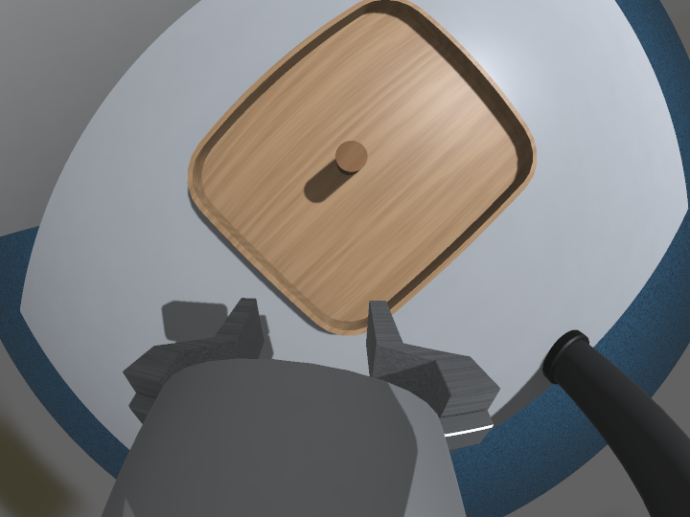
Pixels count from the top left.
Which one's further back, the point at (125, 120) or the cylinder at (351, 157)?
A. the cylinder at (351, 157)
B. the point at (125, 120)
B.
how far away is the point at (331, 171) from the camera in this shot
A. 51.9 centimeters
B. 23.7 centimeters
B.
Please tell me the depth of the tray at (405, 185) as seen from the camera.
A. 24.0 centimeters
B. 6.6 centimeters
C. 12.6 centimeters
A.
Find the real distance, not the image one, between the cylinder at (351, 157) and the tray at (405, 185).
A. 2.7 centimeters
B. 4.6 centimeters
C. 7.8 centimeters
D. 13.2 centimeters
C.
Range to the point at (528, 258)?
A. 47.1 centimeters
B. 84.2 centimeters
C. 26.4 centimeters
C.
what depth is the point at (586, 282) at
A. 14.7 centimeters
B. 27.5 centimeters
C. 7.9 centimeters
B.
